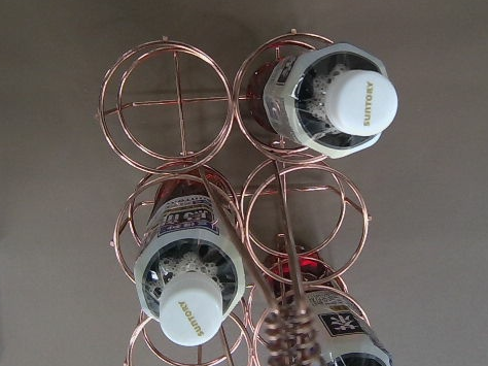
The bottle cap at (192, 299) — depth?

22.3 centimetres

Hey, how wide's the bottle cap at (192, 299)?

2.9 centimetres

